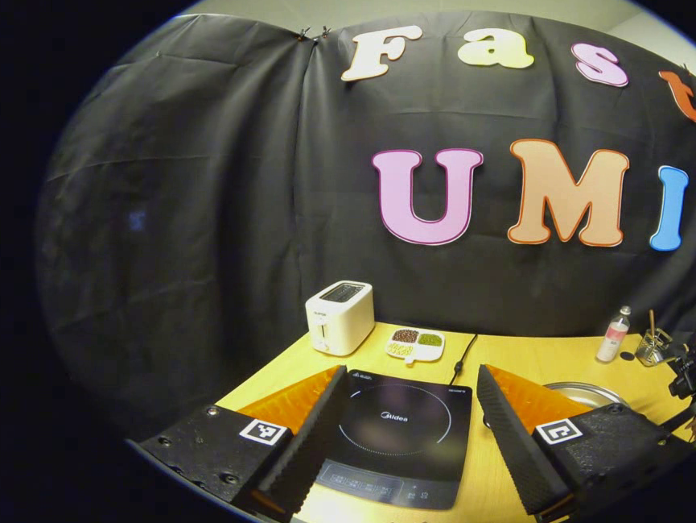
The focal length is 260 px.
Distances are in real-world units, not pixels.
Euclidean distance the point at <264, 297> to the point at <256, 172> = 44 cm
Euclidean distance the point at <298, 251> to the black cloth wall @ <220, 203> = 32 cm
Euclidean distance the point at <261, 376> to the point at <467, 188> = 73 cm
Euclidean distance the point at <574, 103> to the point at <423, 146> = 46 cm
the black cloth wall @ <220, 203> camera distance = 67 cm
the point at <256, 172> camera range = 73 cm
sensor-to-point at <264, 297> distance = 81 cm
